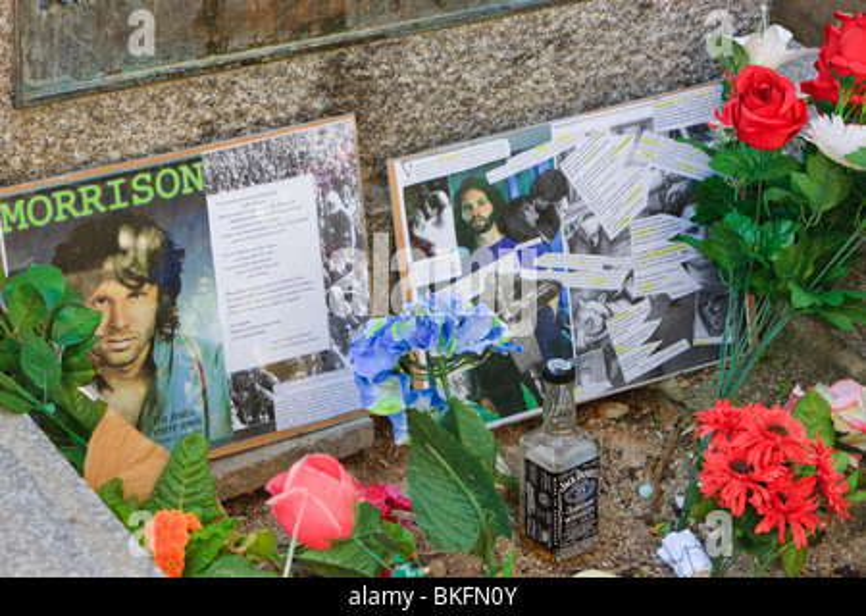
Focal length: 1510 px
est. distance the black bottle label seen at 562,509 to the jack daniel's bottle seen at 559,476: 0.2 feet
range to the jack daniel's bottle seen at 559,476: 5.5 feet
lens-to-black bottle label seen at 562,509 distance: 5.6 feet
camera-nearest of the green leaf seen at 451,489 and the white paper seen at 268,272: The green leaf
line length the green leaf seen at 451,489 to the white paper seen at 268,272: 1.4 feet
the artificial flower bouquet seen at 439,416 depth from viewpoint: 5.5 feet
